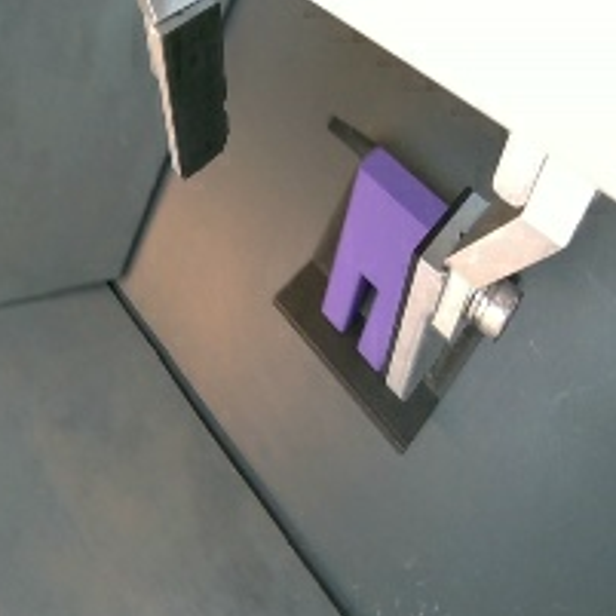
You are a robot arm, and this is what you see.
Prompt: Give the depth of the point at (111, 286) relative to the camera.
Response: 18.5 inches

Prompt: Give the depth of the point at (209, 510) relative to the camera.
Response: 15.2 inches

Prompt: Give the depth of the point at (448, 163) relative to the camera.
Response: 12.7 inches

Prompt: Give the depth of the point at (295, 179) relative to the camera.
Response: 14.6 inches

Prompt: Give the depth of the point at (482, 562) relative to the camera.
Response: 12.9 inches

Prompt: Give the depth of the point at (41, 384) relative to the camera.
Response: 16.4 inches

